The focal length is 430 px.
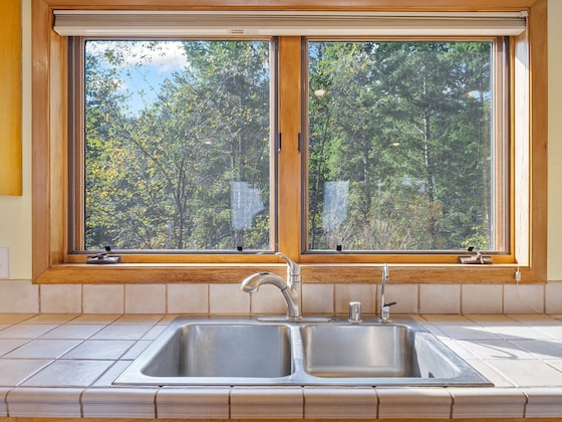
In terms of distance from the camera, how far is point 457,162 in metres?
1.73

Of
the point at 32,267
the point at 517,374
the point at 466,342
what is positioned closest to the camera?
the point at 517,374

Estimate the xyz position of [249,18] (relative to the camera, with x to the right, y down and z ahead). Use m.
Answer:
(-0.12, -0.72, 1.60)

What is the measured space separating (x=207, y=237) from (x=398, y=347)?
83 centimetres

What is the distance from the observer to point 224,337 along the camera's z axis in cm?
149

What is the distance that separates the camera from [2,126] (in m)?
1.50

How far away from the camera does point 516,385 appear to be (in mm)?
972

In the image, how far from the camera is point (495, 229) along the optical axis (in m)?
1.74

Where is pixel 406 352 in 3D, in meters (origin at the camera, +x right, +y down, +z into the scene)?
(0.42, 0.47, 1.44)

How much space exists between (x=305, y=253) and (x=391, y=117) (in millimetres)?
647

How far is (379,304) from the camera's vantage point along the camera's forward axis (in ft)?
5.26

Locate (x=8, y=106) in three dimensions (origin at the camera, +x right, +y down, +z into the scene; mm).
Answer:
(-977, -376, 1535)

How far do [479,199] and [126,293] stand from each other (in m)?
1.44

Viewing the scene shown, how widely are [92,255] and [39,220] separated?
232 mm

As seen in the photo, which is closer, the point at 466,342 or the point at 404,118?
the point at 466,342

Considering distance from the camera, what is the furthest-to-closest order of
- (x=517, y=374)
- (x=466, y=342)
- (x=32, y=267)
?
(x=32, y=267) > (x=466, y=342) > (x=517, y=374)

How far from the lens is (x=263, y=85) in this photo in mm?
1728

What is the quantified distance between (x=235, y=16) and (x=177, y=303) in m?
1.10

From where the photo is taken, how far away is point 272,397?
3.05 feet

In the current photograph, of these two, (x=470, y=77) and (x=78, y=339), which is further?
(x=470, y=77)

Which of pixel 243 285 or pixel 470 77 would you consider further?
pixel 470 77

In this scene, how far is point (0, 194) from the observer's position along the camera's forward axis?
1.50 meters

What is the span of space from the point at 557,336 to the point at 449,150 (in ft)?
2.52
